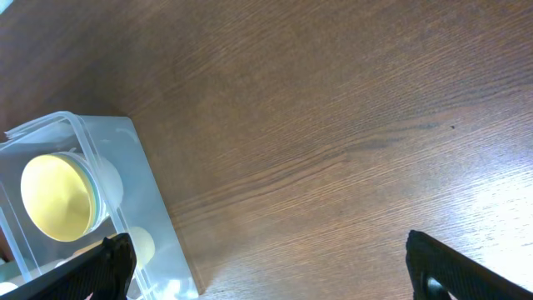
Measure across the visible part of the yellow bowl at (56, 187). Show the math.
Physical size ~ 11.6 cm
Opposite edges: (38, 157), (78, 236)
Size in pixels = sqrt((78 - 38)**2 + (236 - 157)**2) = 89 px
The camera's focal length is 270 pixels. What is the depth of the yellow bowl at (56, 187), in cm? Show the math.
Depth = focal length * physical size / size in pixels = 270 * 11.6 / 89 = 35.2 cm
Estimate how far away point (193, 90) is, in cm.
35.1
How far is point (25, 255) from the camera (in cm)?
36.0
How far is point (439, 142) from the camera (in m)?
0.282
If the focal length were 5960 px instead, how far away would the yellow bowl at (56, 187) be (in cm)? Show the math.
Depth = focal length * physical size / size in pixels = 5960 * 11.6 / 89 = 776.8 cm
